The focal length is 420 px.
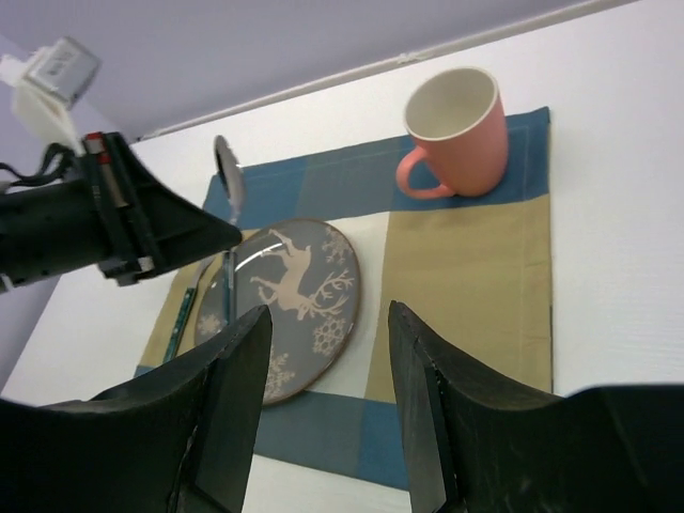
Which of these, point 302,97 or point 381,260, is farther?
point 302,97

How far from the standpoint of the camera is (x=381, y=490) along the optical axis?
33.0 centimetres

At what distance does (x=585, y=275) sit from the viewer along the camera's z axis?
333 mm

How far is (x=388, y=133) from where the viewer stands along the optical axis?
51.8 centimetres

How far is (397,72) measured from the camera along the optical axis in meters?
0.567

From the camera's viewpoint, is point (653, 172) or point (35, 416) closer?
point (35, 416)

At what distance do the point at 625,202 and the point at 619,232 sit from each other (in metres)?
0.029

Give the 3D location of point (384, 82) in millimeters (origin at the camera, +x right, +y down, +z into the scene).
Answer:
(54, -239, 569)

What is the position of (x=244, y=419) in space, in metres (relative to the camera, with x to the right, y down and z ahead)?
(-0.026, 0.041, 0.108)

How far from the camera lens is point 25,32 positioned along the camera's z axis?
699mm

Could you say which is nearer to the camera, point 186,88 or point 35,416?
point 35,416

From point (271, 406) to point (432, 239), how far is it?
226mm

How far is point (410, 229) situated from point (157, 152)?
0.584 meters

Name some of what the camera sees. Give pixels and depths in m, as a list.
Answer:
- teal-handled fork (180, 321): 0.530 m
- plate (283, 310): 0.457 m

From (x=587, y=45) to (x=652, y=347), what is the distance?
32.5 centimetres

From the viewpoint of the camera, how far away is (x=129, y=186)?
0.275 m

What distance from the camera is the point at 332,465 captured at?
0.357m

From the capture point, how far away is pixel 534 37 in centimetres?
47.7
